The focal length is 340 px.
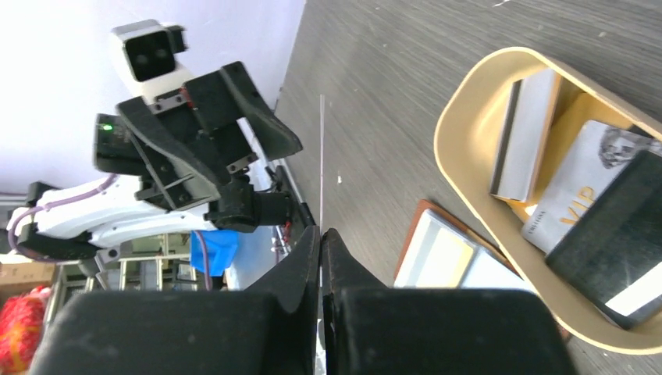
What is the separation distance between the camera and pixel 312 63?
58.7 cm

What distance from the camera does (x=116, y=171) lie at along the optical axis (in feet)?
1.190

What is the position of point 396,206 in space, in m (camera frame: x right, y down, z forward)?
(0.078, 0.017, 0.380)

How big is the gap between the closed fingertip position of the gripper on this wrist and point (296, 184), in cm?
49.3

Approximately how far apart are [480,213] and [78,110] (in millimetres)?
776

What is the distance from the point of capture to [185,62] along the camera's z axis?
2.275 ft

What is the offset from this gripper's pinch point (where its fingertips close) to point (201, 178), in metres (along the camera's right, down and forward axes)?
(-0.095, -0.028, 0.113)

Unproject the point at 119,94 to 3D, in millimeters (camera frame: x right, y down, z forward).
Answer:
(-427, -199, 687)

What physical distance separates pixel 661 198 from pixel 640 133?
0.036 m

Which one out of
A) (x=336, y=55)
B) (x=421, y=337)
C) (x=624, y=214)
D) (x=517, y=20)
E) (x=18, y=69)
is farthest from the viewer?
(x=18, y=69)

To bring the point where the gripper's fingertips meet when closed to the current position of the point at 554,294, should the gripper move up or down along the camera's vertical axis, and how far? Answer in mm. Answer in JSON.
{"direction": "down", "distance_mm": 44}

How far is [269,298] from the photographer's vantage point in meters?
0.038

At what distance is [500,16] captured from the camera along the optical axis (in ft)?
0.896

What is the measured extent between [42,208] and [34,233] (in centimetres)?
3.6

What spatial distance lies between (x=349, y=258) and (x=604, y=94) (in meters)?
0.178

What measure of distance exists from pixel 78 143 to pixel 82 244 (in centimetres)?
30.6

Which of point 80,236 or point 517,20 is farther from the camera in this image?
point 80,236

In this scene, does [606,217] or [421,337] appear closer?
[421,337]

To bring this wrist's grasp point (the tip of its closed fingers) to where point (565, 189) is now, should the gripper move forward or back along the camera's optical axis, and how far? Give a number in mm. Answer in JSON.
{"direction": "forward", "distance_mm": 62}

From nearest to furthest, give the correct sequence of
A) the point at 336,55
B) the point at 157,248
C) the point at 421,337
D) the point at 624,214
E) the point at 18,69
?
the point at 421,337 → the point at 624,214 → the point at 336,55 → the point at 18,69 → the point at 157,248

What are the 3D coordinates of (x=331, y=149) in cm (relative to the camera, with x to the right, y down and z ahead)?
(0.7, -6.5, 51.9)

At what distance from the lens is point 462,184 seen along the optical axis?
10.17 inches

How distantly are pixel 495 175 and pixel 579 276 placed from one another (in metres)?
0.087

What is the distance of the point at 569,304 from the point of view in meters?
0.198

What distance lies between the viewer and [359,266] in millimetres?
95

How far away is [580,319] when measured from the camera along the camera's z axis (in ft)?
0.619

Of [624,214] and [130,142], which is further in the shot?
[130,142]
